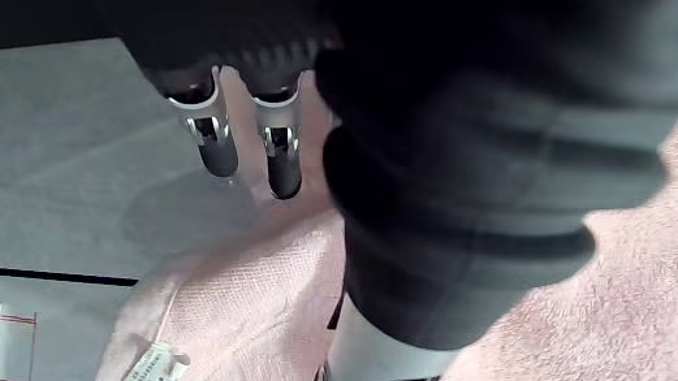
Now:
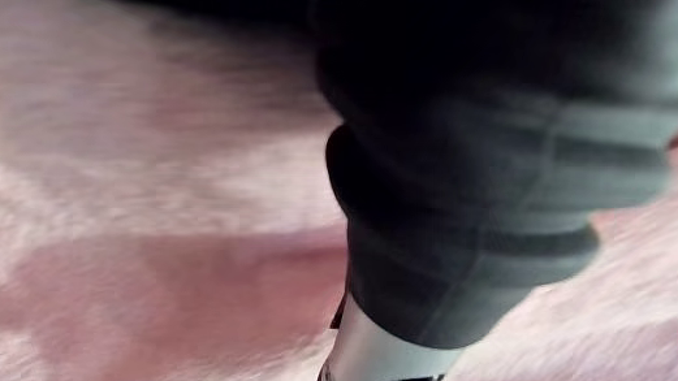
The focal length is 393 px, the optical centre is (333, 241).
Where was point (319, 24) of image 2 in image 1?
on the gripper
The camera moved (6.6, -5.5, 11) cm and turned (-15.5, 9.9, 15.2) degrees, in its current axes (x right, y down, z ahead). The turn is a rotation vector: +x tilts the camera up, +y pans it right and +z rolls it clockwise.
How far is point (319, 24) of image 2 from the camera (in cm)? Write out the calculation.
In image 1: it moves with the camera, so can't triangulate
Depth by eye ≈ 6.8 cm
